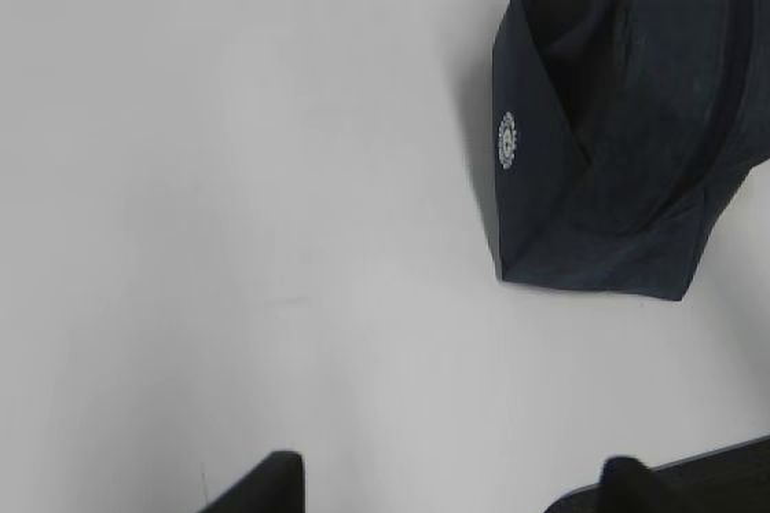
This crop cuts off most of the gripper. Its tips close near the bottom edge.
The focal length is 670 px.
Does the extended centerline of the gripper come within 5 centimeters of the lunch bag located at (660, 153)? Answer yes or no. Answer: No.
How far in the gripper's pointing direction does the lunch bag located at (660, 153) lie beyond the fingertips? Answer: 225 millimeters or so.
